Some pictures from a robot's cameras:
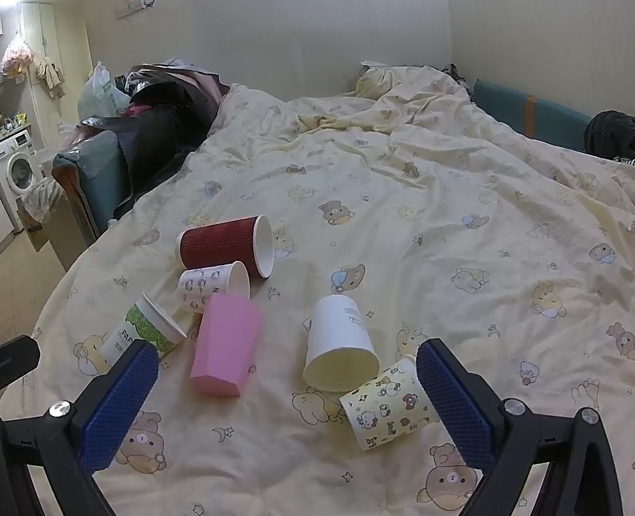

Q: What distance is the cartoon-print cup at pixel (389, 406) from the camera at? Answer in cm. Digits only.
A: 22.1
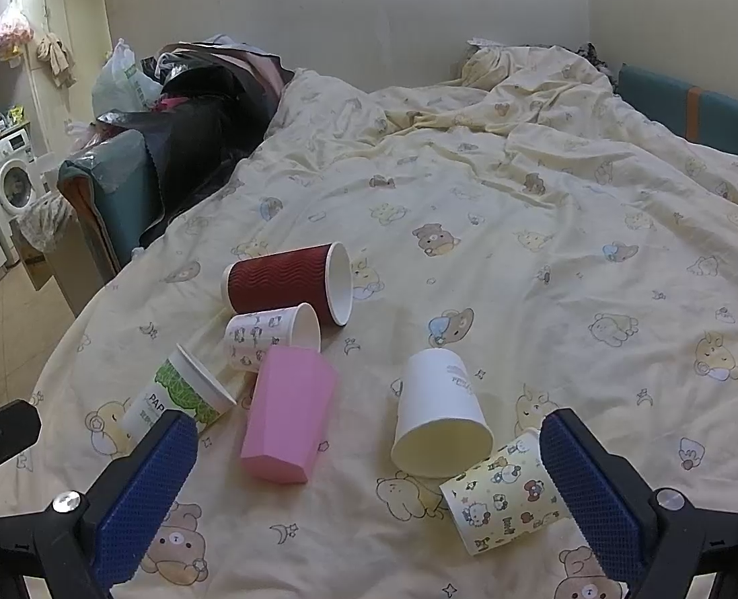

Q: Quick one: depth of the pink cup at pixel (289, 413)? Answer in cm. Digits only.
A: 28.9
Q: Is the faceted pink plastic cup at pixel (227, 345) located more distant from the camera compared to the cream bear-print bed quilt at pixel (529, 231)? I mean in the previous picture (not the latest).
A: no
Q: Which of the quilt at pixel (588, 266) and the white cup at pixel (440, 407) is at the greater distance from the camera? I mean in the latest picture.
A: quilt
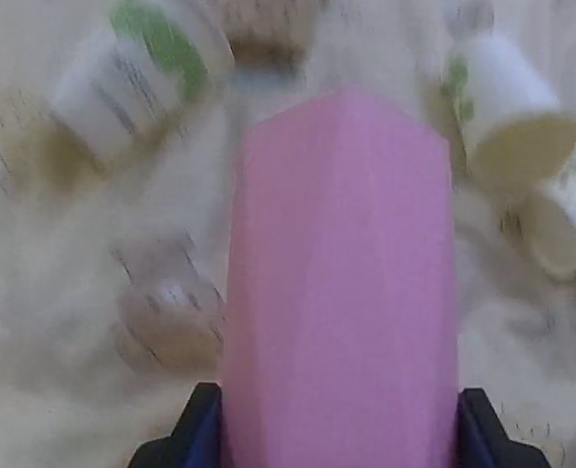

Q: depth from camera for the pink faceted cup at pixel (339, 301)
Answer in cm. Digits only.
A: 9.9
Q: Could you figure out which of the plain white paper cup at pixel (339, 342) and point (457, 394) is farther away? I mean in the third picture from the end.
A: plain white paper cup at pixel (339, 342)
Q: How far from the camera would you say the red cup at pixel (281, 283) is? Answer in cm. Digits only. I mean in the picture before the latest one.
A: 40.4
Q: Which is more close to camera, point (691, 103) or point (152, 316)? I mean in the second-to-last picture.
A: point (152, 316)
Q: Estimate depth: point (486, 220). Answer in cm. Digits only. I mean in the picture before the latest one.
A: 57.7
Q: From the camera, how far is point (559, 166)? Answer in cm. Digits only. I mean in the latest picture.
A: 28.5
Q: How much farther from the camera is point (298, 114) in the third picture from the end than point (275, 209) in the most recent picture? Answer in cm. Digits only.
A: 106.2
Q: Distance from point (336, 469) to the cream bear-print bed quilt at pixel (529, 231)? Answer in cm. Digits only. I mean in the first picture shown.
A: 49.4
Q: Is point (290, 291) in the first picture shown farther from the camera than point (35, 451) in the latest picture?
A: yes
